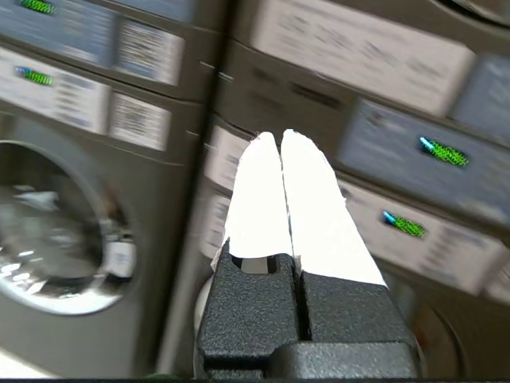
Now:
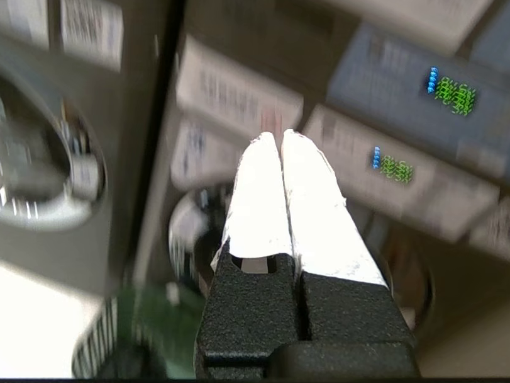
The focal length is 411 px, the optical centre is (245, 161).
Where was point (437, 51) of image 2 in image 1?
[426, 118]
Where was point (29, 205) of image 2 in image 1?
[60, 290]
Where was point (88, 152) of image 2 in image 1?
[124, 235]
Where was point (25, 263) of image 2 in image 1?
[50, 362]
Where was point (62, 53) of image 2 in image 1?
[111, 147]
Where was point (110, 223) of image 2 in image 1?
[139, 311]
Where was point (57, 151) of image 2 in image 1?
[94, 236]
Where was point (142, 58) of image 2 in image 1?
[179, 148]
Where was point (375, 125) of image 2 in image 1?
[382, 189]
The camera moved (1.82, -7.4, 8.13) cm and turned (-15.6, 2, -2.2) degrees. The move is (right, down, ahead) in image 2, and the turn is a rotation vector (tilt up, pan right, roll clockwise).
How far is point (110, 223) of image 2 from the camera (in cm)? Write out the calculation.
Same point in image 1: (139, 311)
Lens distortion: small
With the camera's turn undone = (139, 311) rotated by (15.6, -2, 2.2) degrees = (127, 190)
Disparity in y = 190 - 223 = -33 px
Pixels from centre = 190 - 161 = 29 px
Depth = (focal length · move down - pixels from centre · move ahead) / disparity = (411 · (-7.4) - 29 · 8.13) / (-33) = (-3041.4 - 235.77) / (-33) = -3277.17 / (-33) = 99.3 cm
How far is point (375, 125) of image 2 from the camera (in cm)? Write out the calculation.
Same point in image 1: (382, 189)
Lens distortion: small
With the camera's turn undone = (382, 189) rotated by (15.6, -2, 2.2) degrees = (369, 81)
Disparity in y = 81 - 125 = -44 px
Pixels from centre = 81 - 161 = -80 px
Depth = (focal length · move down - pixels from centre · move ahead) / disparity = (411 · (-7.4) - (-80) · 8.13) / (-44) = (-3041.4 - (-650.4)) / (-44) = -2391 / (-44) = 54.3 cm
